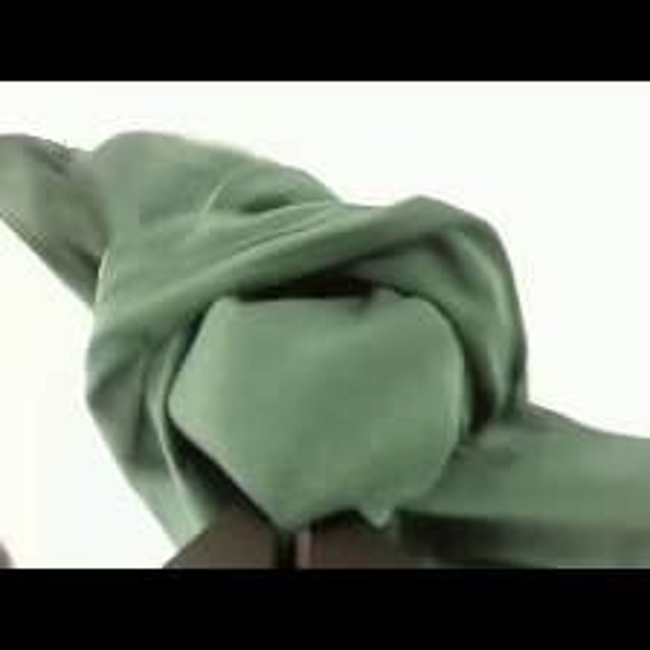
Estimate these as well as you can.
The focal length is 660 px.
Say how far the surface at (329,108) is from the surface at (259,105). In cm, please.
around 7.9 cm
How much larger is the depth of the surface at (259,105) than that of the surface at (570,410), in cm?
around 18.8 cm
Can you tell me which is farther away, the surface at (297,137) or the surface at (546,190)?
the surface at (297,137)
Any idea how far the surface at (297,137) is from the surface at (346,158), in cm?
around 5.9 cm
